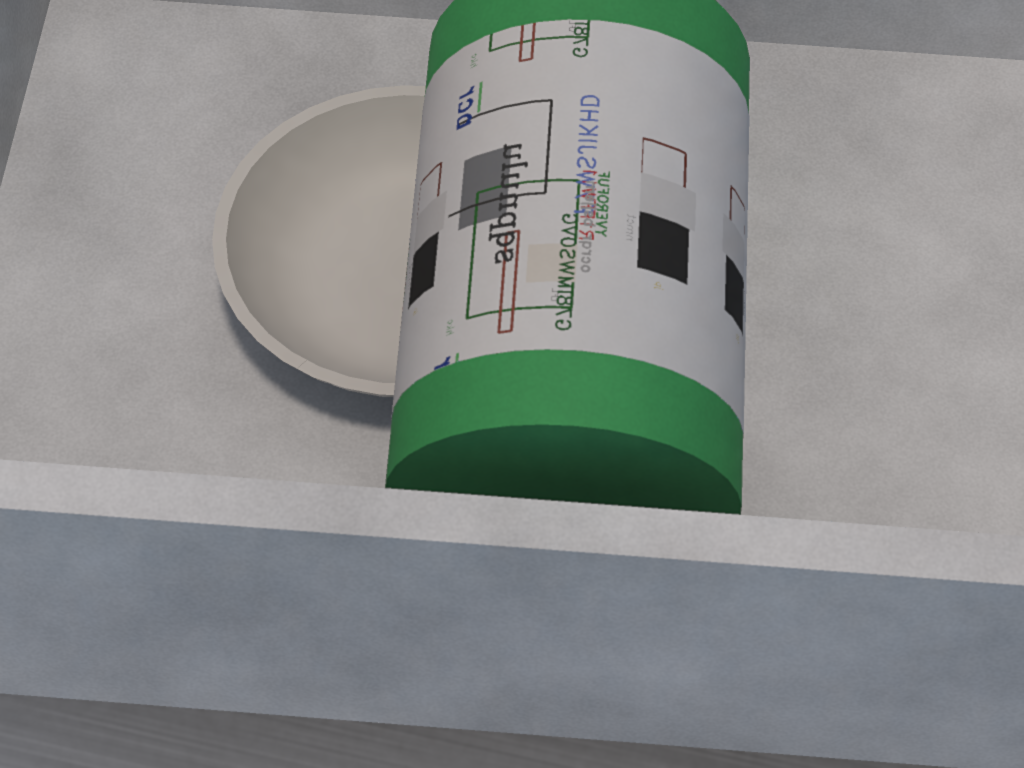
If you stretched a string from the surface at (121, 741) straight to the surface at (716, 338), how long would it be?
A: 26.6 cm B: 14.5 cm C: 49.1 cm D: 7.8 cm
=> B
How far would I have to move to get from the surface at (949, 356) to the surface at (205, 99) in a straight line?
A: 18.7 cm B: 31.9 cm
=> A
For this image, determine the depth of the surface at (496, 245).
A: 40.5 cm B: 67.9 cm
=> A
